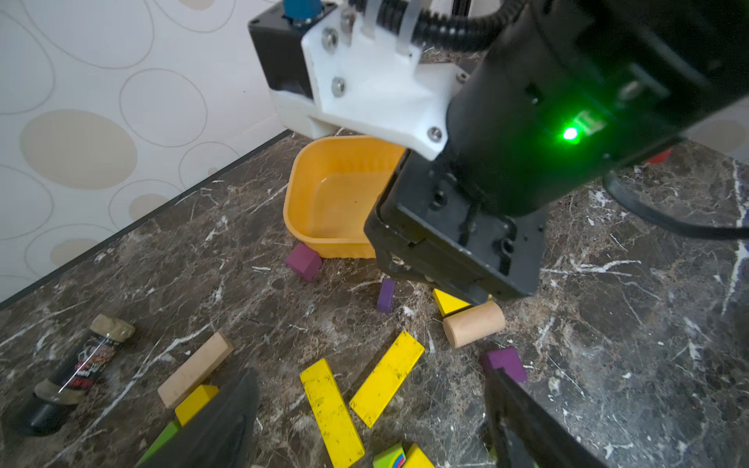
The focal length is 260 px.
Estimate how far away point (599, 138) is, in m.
0.069
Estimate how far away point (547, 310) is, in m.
0.309
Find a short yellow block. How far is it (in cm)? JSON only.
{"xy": [183, 412], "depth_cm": 25.4}
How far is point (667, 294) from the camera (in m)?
0.310
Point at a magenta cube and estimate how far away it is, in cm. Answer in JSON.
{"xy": [305, 262], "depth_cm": 32.4}
